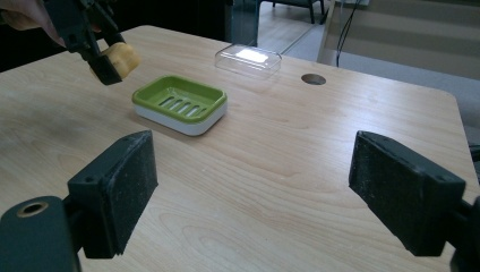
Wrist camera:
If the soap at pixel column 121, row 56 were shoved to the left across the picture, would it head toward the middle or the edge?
the edge

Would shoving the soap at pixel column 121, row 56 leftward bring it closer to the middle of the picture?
no

